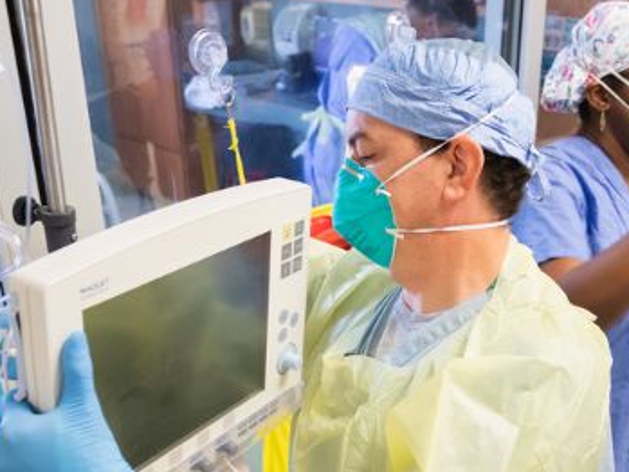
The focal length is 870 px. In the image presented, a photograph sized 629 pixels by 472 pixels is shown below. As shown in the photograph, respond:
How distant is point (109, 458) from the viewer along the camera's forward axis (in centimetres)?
80

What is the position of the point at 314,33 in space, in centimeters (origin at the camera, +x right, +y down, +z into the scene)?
(1, -42, 193)

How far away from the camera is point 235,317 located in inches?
38.2

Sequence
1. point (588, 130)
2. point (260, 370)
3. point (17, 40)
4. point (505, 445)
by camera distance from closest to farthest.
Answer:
point (505, 445) → point (260, 370) → point (17, 40) → point (588, 130)

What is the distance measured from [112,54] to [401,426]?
2.95 ft

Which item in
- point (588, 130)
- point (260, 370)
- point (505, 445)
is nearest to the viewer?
point (505, 445)

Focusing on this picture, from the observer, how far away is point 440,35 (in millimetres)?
2176

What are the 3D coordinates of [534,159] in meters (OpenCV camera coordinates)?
(0.31, -0.11, 1.22)

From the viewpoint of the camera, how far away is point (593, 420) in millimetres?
935

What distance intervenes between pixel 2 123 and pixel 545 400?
83cm

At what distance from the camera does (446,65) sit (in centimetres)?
115

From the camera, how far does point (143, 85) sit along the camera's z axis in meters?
1.60

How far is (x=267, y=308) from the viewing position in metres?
1.01

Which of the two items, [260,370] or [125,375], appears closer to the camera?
[125,375]

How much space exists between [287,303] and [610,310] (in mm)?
737

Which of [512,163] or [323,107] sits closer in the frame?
[512,163]

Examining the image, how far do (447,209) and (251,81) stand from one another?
32.5 inches

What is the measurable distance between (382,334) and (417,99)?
12.2 inches

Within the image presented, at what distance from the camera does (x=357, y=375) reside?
108 centimetres

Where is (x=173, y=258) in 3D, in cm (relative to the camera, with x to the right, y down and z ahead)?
(-13, 2, 84)

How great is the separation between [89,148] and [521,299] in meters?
0.73

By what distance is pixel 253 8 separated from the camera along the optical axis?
1808mm

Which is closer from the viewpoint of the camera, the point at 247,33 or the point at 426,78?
the point at 426,78
